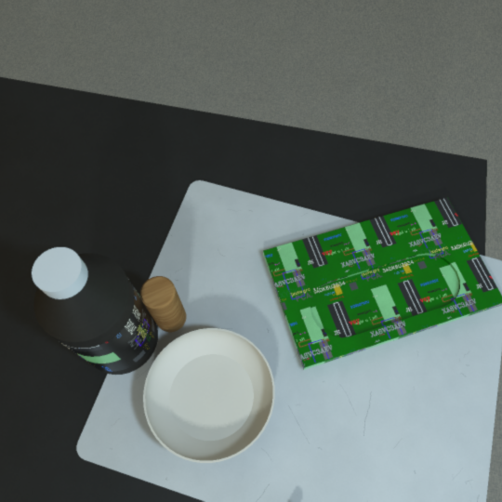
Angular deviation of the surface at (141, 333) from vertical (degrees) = 0 degrees
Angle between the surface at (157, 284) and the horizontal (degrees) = 0 degrees
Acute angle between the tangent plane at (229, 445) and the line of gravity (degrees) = 51 degrees
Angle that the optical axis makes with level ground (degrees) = 65 degrees
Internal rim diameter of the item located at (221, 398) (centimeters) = 10 cm
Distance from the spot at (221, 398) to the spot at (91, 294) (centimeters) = 16 cm
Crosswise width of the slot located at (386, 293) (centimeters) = 5 cm
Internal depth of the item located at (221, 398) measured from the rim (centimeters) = 2 cm
